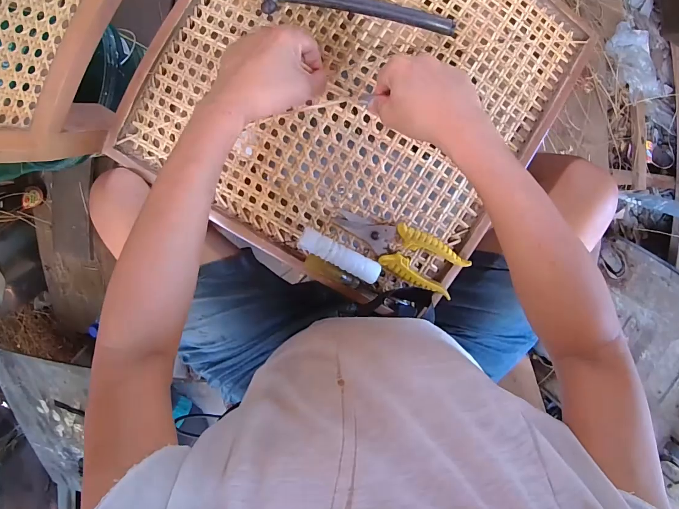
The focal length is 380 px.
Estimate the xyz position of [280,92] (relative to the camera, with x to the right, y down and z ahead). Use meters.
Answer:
(-0.054, -0.141, 0.306)

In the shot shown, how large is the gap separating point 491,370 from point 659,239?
1224mm

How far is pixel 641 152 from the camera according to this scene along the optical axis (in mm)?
941

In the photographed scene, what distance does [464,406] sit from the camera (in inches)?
10.69

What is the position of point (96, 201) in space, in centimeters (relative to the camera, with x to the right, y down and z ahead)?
(-30.4, -6.1, 39.4)

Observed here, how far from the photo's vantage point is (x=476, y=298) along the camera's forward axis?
1.549 feet

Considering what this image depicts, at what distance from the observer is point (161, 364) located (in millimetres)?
276

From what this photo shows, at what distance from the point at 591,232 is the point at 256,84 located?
0.422m

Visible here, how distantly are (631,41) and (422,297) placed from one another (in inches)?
49.16

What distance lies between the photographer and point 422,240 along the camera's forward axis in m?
0.430

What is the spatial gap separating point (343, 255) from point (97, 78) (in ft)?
1.712

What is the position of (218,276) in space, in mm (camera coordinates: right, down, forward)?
(-151, 28, 452)

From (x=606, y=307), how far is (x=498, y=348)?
0.239 m

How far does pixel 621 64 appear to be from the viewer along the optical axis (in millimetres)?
908

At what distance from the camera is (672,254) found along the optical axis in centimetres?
98.3

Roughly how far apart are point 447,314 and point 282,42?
1.244 ft

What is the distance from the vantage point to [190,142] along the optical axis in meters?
0.272

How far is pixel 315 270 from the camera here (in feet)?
1.489
